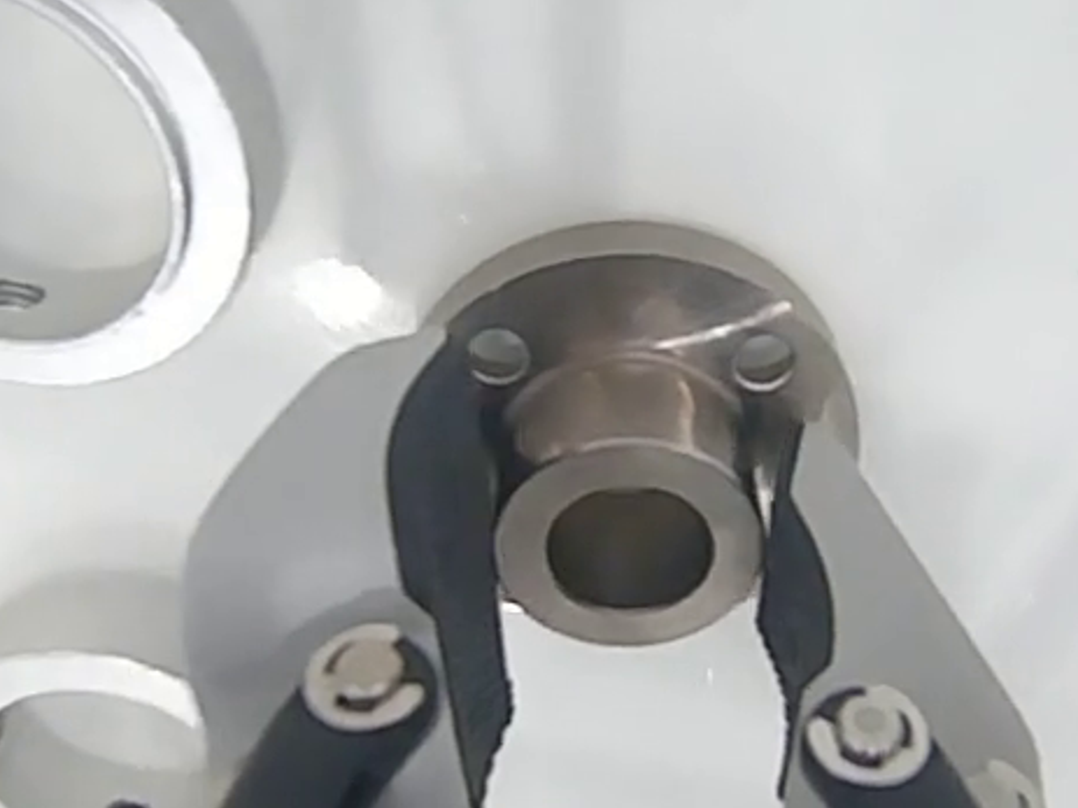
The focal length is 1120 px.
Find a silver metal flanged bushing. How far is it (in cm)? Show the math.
Position in the image: (653, 364)
Edges: (609, 224), (709, 621)
Size in pixels = √((709 - 609)² + (621 - 224)²) = 409 px
Physical size ≈ 4.8 cm
Depth = focal length · physical size / size in pixels = 1120 · 4.8 / 409 = 13.1 cm
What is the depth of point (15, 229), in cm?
12.4
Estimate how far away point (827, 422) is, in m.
0.134
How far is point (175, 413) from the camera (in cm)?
13.9
